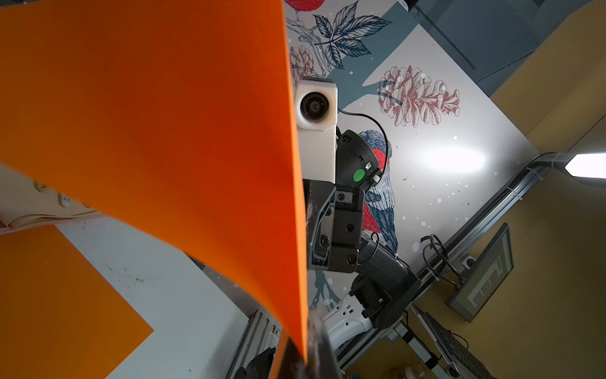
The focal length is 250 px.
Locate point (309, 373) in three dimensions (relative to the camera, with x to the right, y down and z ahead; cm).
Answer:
(0.2, 4.6, 6.8)

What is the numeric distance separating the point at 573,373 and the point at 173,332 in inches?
48.21

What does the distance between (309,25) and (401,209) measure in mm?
580

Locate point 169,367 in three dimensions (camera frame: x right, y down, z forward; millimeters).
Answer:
(-258, 321, 494)

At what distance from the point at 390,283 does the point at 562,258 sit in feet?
2.56

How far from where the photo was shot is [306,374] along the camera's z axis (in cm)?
6.8

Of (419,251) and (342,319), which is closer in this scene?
(342,319)

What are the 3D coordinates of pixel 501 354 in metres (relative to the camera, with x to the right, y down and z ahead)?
(0.655, 0.507, 0.832)

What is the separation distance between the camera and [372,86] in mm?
736

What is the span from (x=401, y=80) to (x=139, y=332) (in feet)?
2.81

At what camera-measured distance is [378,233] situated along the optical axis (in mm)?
782

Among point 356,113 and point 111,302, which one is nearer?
point 111,302

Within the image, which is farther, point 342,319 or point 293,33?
point 293,33

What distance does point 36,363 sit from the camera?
0.36 meters

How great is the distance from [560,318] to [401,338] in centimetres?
51.3

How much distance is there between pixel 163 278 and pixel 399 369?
0.79 metres

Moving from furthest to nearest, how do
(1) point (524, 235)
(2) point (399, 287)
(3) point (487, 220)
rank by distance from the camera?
(1) point (524, 235) → (3) point (487, 220) → (2) point (399, 287)

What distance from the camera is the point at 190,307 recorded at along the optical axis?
2.093 ft

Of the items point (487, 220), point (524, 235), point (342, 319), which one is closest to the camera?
point (342, 319)

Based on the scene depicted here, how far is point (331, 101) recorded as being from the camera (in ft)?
0.52

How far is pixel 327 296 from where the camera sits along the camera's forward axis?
81.9 centimetres

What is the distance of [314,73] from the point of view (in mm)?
745

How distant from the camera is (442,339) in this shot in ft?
2.07
